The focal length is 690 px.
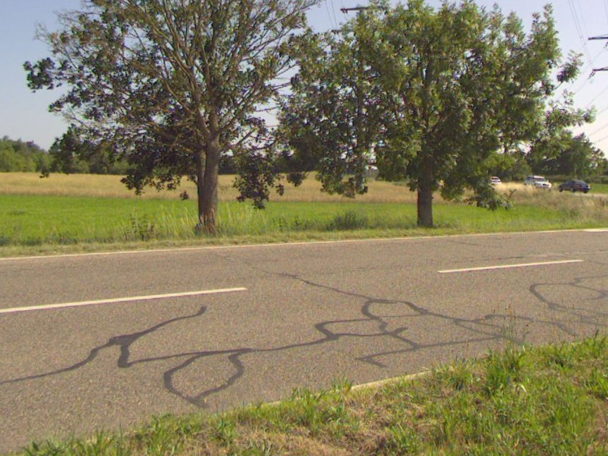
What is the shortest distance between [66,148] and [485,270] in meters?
8.70

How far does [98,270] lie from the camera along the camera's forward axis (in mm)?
8440

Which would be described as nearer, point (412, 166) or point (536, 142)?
point (412, 166)

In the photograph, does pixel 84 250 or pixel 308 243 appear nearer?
pixel 84 250

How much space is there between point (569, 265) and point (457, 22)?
780 cm

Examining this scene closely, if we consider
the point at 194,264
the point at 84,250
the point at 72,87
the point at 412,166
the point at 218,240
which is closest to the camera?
the point at 194,264

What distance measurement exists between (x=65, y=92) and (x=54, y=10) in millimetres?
3320

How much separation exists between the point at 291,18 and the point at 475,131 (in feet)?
19.4

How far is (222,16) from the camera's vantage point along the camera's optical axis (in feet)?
44.6

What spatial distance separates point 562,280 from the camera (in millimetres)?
8782

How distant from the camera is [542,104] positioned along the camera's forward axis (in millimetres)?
18420

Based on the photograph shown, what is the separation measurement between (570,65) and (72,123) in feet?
38.0

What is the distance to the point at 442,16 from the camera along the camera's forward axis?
16.3 meters

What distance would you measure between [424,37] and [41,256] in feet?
36.9

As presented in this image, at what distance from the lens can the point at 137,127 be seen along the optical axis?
1542 cm

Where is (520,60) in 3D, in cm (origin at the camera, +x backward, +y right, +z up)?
(-1779, 549, 412)

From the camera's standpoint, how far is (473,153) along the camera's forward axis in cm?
2025

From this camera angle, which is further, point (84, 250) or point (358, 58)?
point (358, 58)

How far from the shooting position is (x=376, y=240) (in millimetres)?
12113

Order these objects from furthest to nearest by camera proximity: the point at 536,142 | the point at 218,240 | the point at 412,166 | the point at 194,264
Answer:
1. the point at 536,142
2. the point at 412,166
3. the point at 218,240
4. the point at 194,264

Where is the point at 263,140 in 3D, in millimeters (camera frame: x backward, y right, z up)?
(-15488, -933, 1888)

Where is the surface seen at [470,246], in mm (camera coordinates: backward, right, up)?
(-11787, 2741, -273)

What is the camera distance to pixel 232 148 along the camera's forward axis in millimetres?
15480
